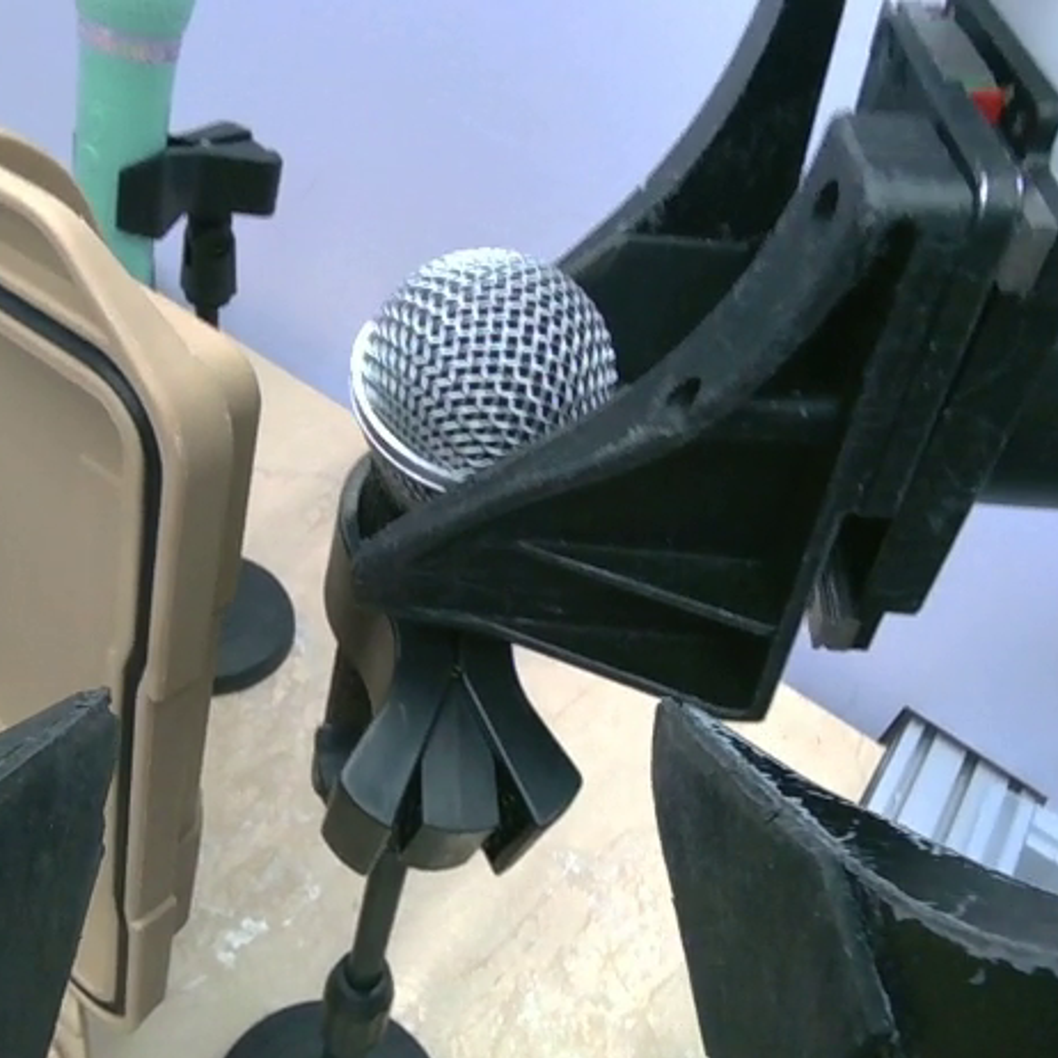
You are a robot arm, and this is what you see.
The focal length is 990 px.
To bring the mint green microphone located at (117, 62) to the white microphone located at (482, 360), is the motion to the right or to the left in the image? Return JSON. -> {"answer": "right"}
does moving the stand located at (204, 182) to the white microphone located at (482, 360) mean bringing it closer to the camera or farther from the camera? Return JSON. -> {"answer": "closer"}
If the robot picked up the white microphone located at (482, 360), would it need to carry it left or right to reach the stand located at (204, 182)? Return JSON. -> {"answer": "left"}
Assuming the white microphone located at (482, 360) stays put, should the mint green microphone located at (117, 62) be carried down or up in the picture to reach it? Return JSON. -> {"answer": "down"}
Would you say the mint green microphone located at (117, 62) is farther from the viewer than the white microphone located at (482, 360), or closer to the viewer? Return JSON. -> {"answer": "farther"}
